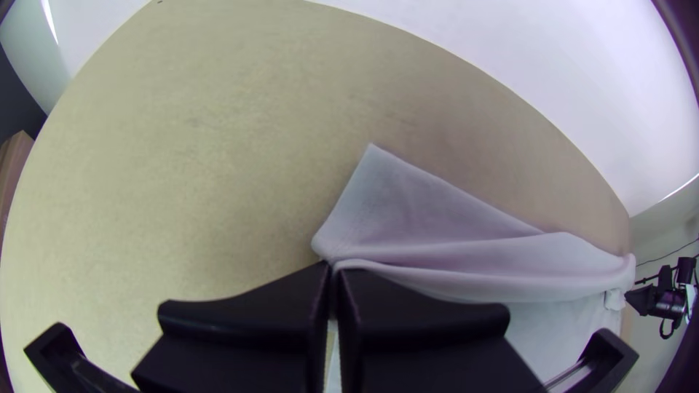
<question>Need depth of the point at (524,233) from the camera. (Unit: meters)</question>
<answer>Approximately 0.159 m.</answer>
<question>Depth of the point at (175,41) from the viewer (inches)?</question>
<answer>That's 6.1 in.</answer>
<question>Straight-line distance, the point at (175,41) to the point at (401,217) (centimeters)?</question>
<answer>About 23.1 cm apart.</answer>
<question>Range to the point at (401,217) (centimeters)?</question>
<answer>That's 14.0 cm.</answer>
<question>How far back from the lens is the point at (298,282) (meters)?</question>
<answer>Roughly 0.073 m from the viewpoint.</answer>
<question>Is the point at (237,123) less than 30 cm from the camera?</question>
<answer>Yes</answer>
